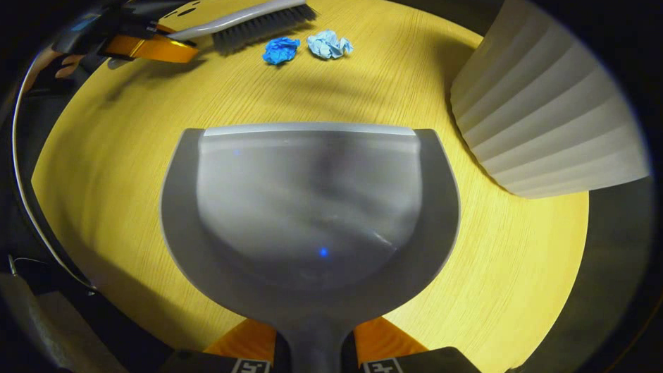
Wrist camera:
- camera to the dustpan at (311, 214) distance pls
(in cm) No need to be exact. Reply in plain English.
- Depth: 16 cm.
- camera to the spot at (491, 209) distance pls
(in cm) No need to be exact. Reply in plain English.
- Depth: 19 cm.
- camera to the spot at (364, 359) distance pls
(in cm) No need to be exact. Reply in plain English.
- Depth: 7 cm.
